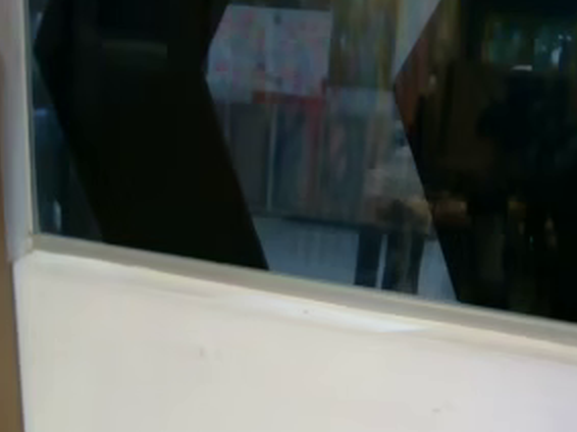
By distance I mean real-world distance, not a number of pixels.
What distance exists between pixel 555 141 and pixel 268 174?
0.965 ft

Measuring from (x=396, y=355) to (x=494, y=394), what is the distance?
10.7 centimetres

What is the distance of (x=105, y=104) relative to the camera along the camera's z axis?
772 mm

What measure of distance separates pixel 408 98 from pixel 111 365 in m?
0.46

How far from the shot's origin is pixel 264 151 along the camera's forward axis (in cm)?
72.0

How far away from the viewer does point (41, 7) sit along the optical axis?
0.77 m

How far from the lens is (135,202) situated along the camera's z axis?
0.78m

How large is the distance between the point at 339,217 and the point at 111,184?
0.898 feet

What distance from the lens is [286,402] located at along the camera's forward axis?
72.6 cm

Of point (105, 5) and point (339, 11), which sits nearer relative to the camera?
point (339, 11)

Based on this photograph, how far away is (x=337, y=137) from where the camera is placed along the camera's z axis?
69.1 centimetres

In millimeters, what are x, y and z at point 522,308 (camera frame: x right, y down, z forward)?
(240, 95, 658)

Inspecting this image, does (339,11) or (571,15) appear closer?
(571,15)

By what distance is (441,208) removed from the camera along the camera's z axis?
26.30 inches

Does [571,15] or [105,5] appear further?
[105,5]

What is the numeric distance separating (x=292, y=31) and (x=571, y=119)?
0.29 meters

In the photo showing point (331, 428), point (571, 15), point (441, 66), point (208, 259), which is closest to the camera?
point (571, 15)

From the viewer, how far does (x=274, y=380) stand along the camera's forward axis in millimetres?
725

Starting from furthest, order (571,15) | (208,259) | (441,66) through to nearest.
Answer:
(208,259)
(441,66)
(571,15)

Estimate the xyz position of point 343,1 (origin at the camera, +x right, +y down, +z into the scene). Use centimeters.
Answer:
(5.5, -20.9, 66.6)

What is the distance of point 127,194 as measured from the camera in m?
0.78

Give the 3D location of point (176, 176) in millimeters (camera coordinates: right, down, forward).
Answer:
(-124, -43, 758)

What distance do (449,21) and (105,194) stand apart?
0.43 metres
